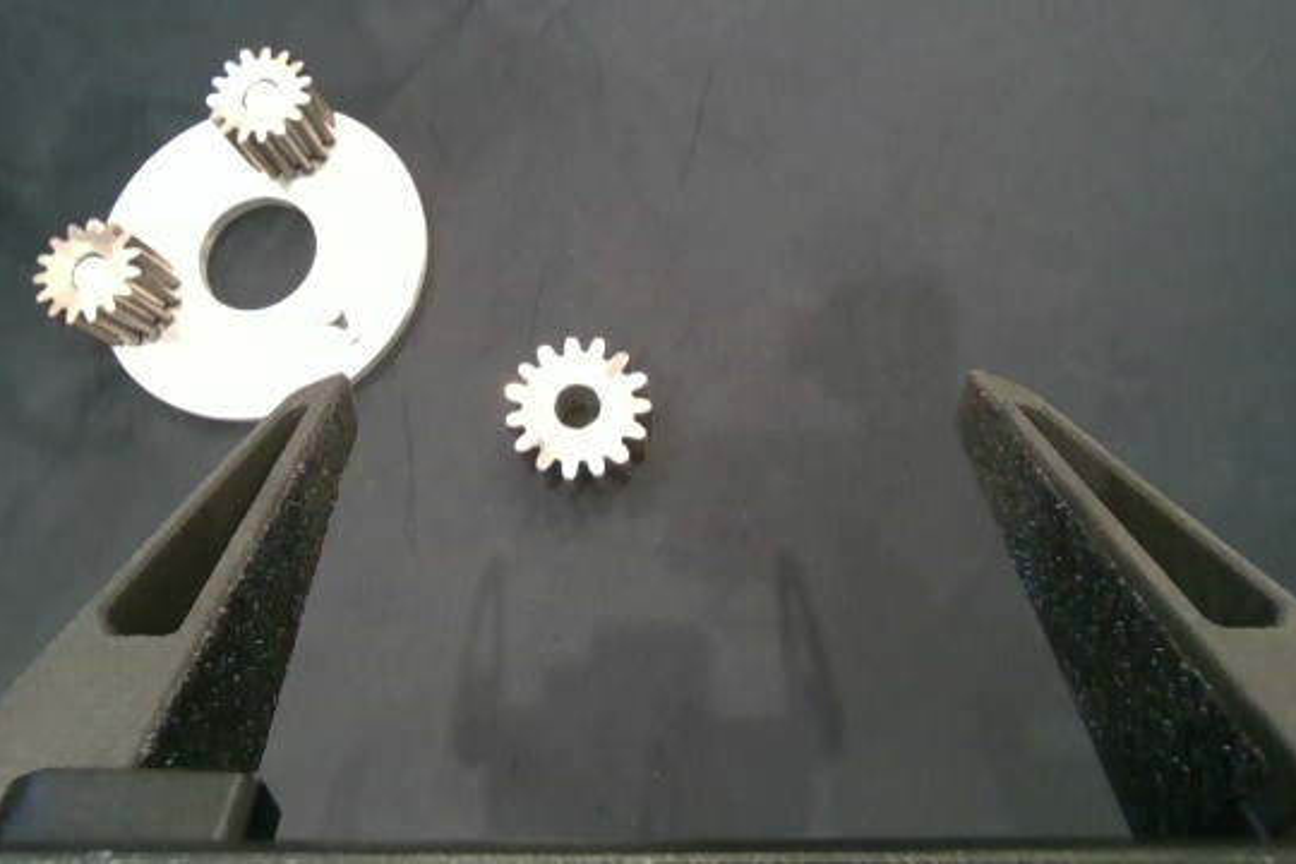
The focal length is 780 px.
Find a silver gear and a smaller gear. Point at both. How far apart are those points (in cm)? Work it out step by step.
Silver gear: pixel (272, 116), depth ≈ 29.8 cm
Smaller gear: pixel (582, 416), depth ≈ 27.9 cm
Difference across the image ≈ 16.6 cm
Depth difference = 29.8 − 27.9 = 1.9 cm
Straight-line distance = √(difference across the image² + depth difference²) = √(16.6² + 1.9²) = 16.7 cm
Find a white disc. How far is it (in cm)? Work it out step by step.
Location: (229, 361)
Edge pixels: (173, 272), (425, 262)
Span in pixels = √((425 − 173)² + (272 − 262)²) = 252 px
Physical span ≈ 10.5 cm
Distance from the camera = focal length × physical span / span in pixels = 780 × 10.5 / 252 = 32.5 cm
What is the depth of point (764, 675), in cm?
27.0
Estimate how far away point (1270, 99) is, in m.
0.305
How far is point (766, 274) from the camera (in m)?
0.304
